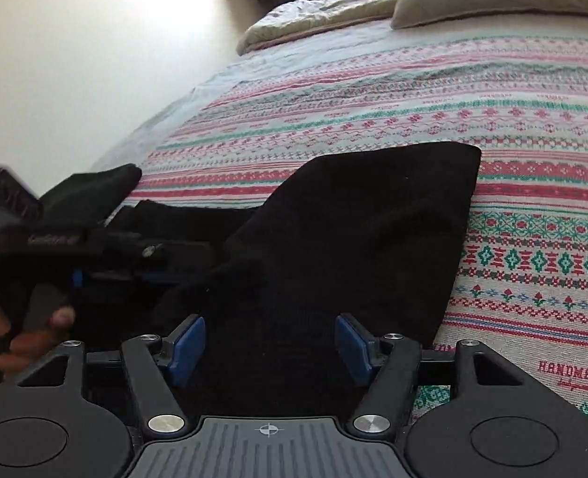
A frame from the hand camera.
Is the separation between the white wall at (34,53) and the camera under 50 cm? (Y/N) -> N
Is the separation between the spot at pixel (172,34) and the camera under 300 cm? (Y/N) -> Y
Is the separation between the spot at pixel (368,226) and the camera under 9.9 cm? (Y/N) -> N
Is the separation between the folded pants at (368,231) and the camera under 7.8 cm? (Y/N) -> N
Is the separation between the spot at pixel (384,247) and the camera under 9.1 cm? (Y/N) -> N
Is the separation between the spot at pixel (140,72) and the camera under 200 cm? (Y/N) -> Y
